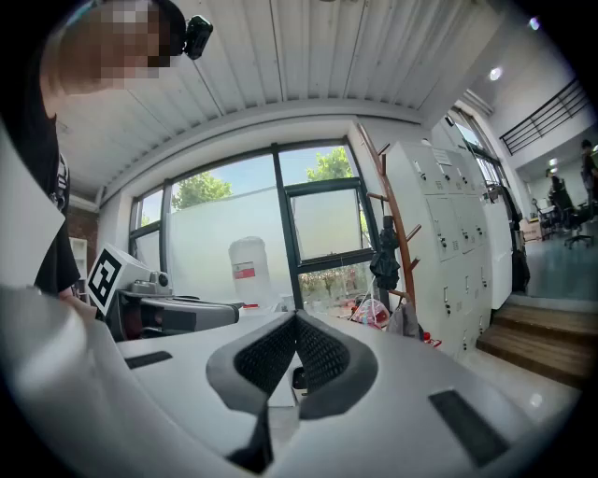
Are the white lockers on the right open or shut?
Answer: Most of the white lockers look shut.
What distance is the spot at <369, 247> from the camera at, in meters?
Answer: Around 1.4 m
Can you see whether the spot at <220, 140> or the umbrella @ <385, 263> is farther from the camera?
Answer: The spot at <220, 140>
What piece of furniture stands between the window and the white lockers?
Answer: A brown wooden coat stand is between the window and the lockers.
Which one is deeper in the image, the spot at <405, 314> or the spot at <354, 240>?
Answer: The spot at <354, 240>
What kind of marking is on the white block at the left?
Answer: It has a black and white square marker pattern, like a printed tag.
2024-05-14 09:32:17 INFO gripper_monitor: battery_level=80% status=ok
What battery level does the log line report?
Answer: The log line reports a battery level of 80%.
Tell me if the spot at <390, 298> is beyond 3 m from the camera.
Answer: No
